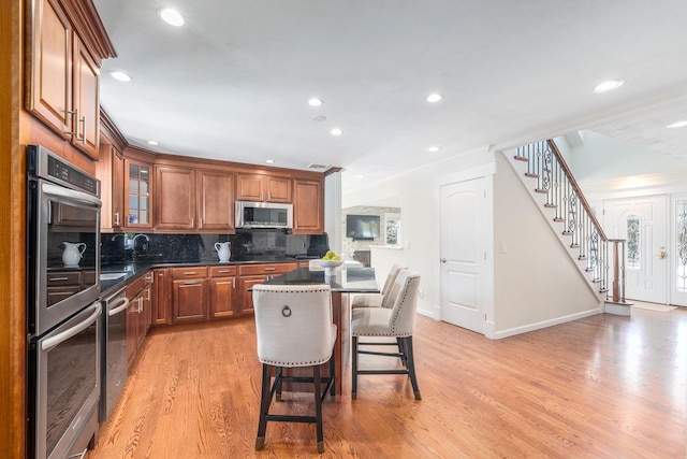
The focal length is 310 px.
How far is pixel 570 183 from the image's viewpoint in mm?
4961

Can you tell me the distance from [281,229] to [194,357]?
2544mm

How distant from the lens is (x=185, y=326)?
13.8ft

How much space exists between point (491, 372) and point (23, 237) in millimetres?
3287

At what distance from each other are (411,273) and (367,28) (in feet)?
5.59

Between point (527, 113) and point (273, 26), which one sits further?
point (527, 113)

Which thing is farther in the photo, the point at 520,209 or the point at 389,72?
the point at 520,209

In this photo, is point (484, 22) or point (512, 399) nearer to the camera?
point (484, 22)

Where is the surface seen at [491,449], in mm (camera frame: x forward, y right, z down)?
(1814, 857, 1278)

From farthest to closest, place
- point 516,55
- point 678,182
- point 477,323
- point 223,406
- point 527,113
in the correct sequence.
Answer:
1. point 678,182
2. point 477,323
3. point 527,113
4. point 223,406
5. point 516,55

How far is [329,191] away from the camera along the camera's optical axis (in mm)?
5359

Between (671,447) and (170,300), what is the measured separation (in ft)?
15.7

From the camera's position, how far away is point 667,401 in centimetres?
233

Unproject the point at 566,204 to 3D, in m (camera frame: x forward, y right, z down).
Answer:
(5.00, 3.56, -0.39)

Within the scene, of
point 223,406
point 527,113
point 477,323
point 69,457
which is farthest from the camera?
point 477,323

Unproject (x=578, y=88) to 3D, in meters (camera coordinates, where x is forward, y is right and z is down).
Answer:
(2.35, 1.76, -1.06)

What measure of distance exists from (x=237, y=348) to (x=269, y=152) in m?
2.47

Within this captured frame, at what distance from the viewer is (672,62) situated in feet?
6.55

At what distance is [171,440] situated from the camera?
1.91 metres

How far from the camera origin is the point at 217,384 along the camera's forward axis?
8.62 ft

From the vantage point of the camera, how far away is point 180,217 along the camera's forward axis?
4473mm

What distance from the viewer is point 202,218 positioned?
181 inches

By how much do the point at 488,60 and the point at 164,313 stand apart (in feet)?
14.5
